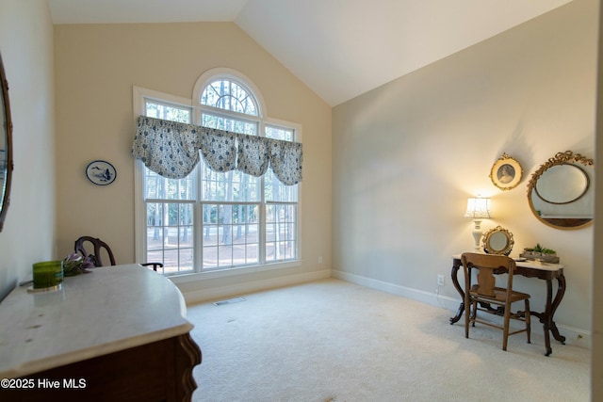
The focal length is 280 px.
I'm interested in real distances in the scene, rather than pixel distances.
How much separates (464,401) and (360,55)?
3998 mm

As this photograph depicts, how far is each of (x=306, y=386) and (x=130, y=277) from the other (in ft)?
4.65

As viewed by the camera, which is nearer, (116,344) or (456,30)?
(116,344)

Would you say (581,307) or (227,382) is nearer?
(227,382)

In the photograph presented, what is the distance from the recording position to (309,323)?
3107 mm

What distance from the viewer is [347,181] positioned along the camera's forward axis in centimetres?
496

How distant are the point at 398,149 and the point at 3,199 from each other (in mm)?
4068

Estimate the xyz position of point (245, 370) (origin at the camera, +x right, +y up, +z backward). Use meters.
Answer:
(-0.44, -1.34, -2.21)

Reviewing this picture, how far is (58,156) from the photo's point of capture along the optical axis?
2975 millimetres

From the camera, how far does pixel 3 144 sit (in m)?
1.31

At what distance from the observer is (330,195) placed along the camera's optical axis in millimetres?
5289

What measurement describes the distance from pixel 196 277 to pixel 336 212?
262 cm

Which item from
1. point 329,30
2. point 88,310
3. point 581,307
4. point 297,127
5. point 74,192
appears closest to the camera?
point 88,310

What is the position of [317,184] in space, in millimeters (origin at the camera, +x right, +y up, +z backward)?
(284, 292, -5121)

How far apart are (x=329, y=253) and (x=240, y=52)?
370cm

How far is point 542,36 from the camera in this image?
2.83 metres

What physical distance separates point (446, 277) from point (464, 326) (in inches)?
25.2

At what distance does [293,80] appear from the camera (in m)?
4.84

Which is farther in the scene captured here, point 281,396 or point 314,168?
point 314,168

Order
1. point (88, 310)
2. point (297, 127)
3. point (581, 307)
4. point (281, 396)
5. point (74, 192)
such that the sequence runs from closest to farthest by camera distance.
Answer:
point (88, 310)
point (281, 396)
point (581, 307)
point (74, 192)
point (297, 127)

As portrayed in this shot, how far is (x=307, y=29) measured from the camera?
3895 mm

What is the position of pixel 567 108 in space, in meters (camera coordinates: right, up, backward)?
(2.55, 0.89, -2.69)

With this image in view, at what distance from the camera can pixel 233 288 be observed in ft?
13.5
